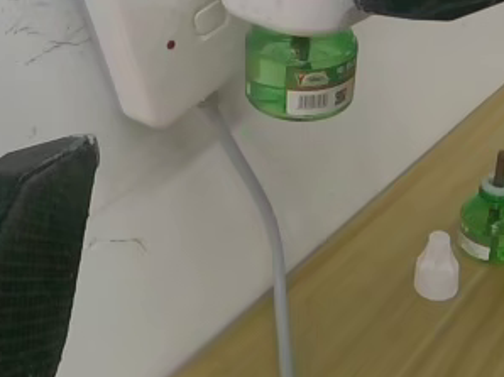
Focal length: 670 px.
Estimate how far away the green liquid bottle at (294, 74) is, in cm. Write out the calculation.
Physical span ≈ 4.1 cm
Endpoints: (246, 73), (354, 77)
Apparent span = √((354 − 246)² + (77 − 73)²) = 108 px
Depth = focal length × physical span ÷ apparent span = 670 × 4.1 ÷ 108 = 25.4 cm
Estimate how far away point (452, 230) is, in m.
0.47
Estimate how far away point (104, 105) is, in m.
0.28
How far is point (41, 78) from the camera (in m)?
0.26
